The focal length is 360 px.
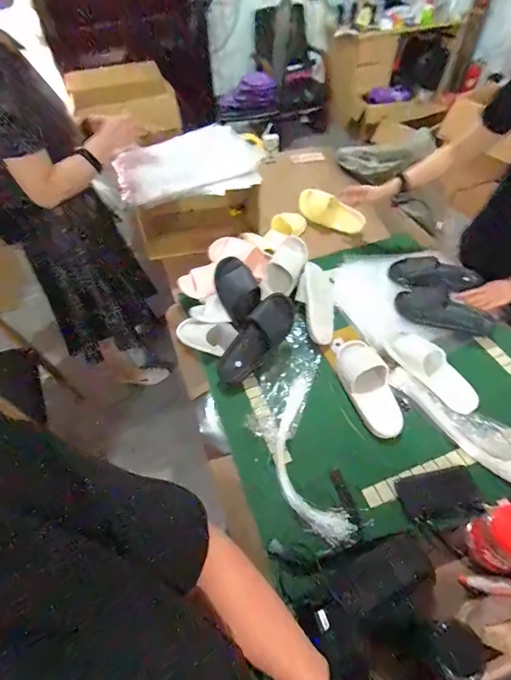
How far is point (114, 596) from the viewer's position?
36.4 cm

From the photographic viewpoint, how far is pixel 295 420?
2.798ft

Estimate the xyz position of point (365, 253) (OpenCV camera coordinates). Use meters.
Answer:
(0.372, -0.291, 1.207)

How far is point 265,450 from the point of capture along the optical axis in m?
0.82

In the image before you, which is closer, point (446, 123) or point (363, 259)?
point (363, 259)

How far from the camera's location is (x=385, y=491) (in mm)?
762

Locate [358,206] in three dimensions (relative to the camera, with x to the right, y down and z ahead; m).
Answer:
(0.373, -0.484, 1.292)

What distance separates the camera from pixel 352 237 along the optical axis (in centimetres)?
135.4

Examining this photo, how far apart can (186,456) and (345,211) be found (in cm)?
100.8

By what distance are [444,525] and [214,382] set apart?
58.5 centimetres

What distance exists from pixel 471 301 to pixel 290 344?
21.51 inches

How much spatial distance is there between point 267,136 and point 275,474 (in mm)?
1462

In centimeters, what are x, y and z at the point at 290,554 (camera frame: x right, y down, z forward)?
(6.7, 40.8, 67.9)

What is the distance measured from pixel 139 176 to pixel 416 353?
1.00 metres

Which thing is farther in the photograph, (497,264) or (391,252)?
(391,252)

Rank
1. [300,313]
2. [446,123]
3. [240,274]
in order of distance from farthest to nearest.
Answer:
[446,123]
[300,313]
[240,274]

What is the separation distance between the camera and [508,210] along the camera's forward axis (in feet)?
3.27

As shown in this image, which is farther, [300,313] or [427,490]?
[300,313]

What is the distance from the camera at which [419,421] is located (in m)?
0.86

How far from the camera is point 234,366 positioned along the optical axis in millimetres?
921

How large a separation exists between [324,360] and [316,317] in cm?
13.3

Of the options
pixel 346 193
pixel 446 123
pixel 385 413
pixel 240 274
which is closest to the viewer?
pixel 385 413

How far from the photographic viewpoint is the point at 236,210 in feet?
4.39
